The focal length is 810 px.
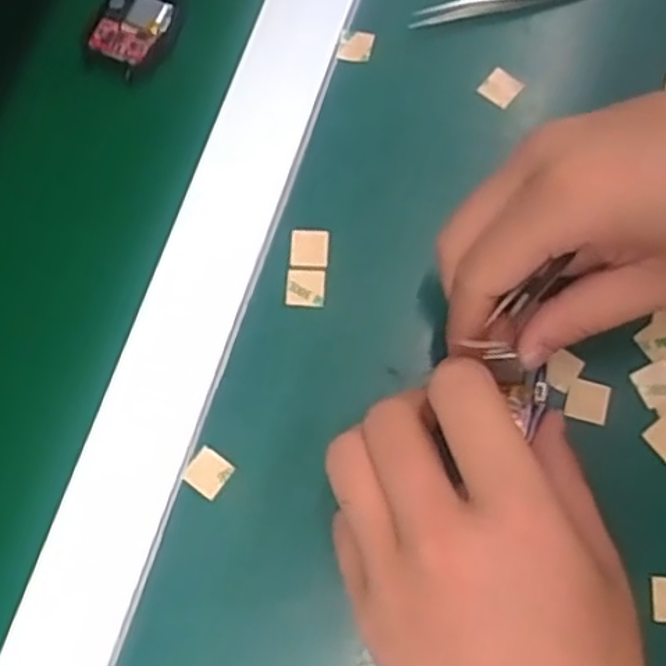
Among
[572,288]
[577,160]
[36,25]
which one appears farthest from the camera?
[36,25]

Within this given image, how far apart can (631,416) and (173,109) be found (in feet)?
3.07

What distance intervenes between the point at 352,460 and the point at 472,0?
0.719ft

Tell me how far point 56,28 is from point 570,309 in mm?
903

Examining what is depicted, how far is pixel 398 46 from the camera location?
14.27 inches

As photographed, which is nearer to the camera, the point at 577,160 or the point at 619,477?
the point at 577,160

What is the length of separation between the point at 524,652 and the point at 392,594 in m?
0.04

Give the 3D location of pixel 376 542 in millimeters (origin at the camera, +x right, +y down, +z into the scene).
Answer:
(13, 64, 251)

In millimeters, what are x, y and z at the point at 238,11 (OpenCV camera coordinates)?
(-132, -449, 1124)

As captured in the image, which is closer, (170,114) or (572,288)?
(572,288)

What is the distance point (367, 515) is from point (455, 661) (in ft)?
0.16

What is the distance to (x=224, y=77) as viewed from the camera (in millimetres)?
1165

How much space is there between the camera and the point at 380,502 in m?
0.25

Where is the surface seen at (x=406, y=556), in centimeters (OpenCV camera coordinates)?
(2.2, 6.6, 24.2)

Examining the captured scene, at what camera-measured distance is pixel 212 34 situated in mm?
1130

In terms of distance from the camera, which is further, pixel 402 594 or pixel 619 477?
pixel 619 477

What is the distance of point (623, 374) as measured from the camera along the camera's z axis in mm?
319

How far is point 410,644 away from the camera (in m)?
0.24

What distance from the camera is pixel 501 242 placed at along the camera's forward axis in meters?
0.27

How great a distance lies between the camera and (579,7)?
1.193ft

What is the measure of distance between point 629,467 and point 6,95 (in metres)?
0.95

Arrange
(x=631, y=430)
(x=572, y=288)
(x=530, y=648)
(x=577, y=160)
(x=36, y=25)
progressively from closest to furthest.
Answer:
1. (x=530, y=648)
2. (x=577, y=160)
3. (x=572, y=288)
4. (x=631, y=430)
5. (x=36, y=25)

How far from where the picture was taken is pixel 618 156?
0.25 metres
